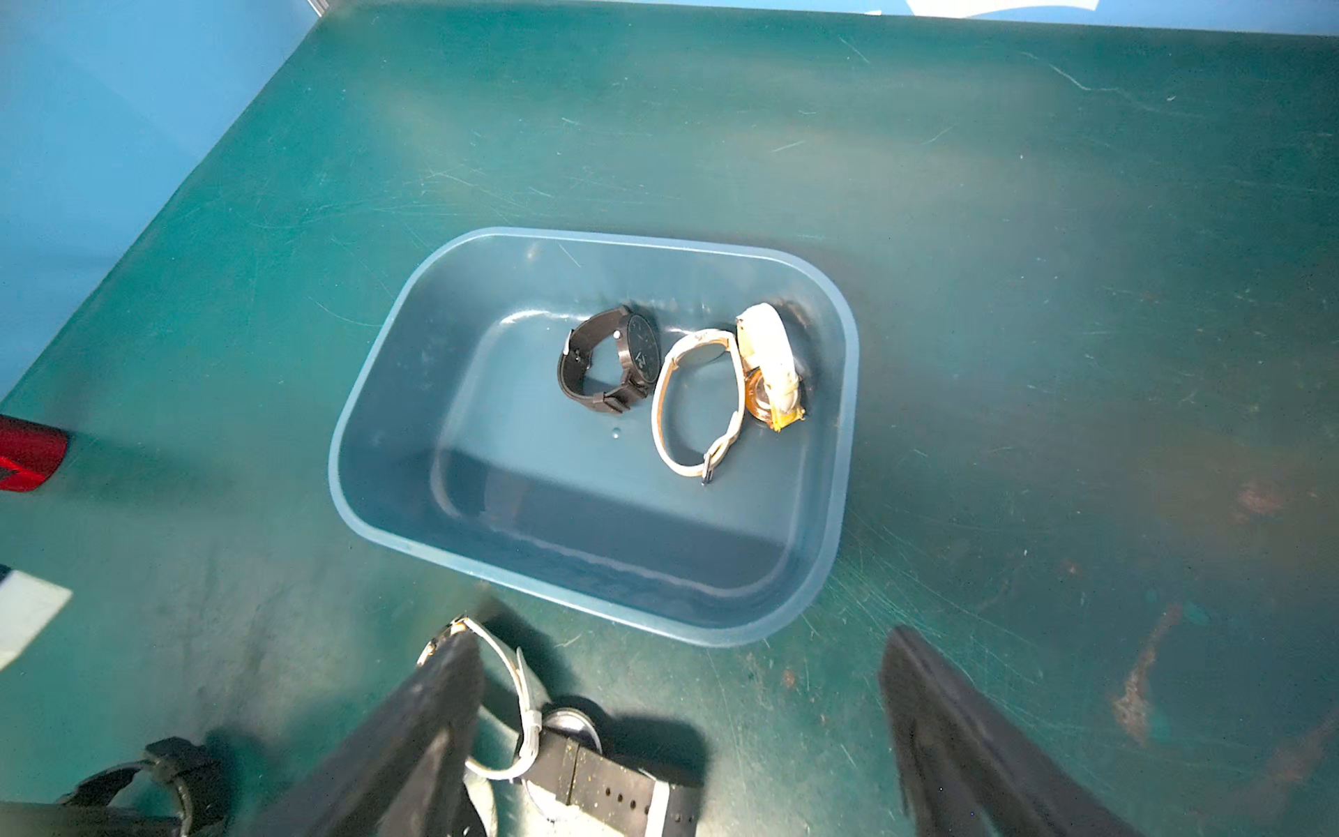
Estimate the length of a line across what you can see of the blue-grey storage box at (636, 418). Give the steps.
Actual size ≈ 23.9 cm
Edges: (375, 344), (847, 479)
Size in the image = sqrt((847 - 375)^2 + (479 - 344)^2) = 491 px
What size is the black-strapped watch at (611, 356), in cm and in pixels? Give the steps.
Actual size ≈ 5.6 cm
Edges: (592, 409), (630, 310)
Size in the image = sqrt((630 - 592)^2 + (409 - 310)^2) = 106 px
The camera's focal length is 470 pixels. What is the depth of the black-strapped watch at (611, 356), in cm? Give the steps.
Depth = focal length * actual size / size in the image = 470 * 5.6 / 106 = 24.8 cm
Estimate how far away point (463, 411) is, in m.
0.297
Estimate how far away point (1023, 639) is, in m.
0.209
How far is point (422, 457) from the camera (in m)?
0.276
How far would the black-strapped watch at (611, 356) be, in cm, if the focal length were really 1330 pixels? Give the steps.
Depth = focal length * actual size / size in the image = 1330 * 5.6 / 106 = 70.3 cm
